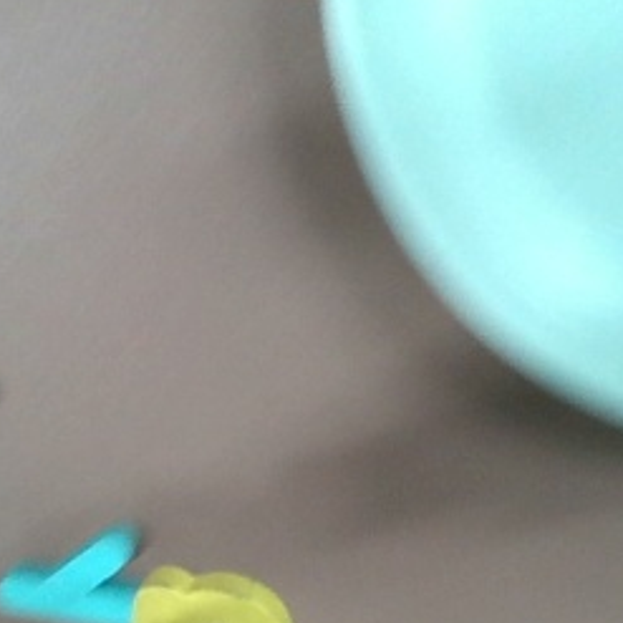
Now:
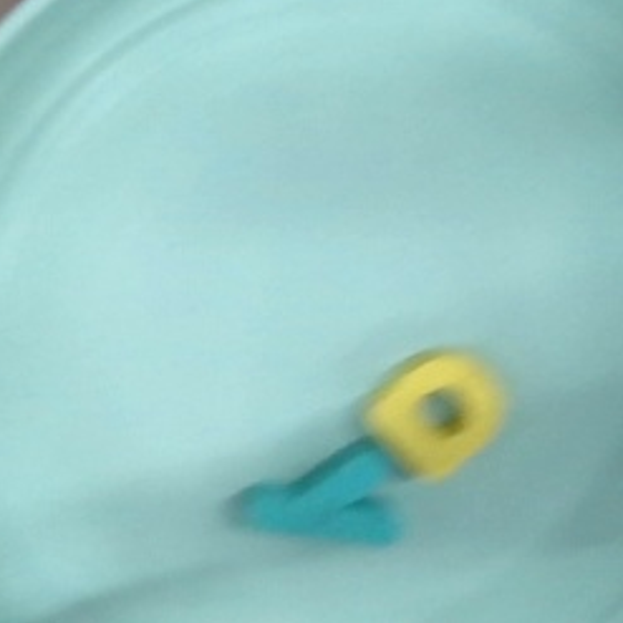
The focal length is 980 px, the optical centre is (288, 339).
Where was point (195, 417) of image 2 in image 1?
out of view
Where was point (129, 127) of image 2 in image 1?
out of view
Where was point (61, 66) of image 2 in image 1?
out of view
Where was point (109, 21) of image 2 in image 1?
out of view
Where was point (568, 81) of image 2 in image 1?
out of view
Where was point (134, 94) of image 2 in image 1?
out of view
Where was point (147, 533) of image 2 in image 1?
[605, 169]
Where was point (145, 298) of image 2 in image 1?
out of view
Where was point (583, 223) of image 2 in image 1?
out of view
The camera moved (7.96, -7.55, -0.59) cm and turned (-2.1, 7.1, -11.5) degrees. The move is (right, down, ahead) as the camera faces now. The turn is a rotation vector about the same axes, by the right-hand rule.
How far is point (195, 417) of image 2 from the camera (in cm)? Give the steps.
Match in image 1: out of view, so can't triangulate
Depth ≈ 21.3 cm
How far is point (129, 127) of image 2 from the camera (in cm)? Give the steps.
Match in image 1: out of view, so can't triangulate
Depth ≈ 19.3 cm
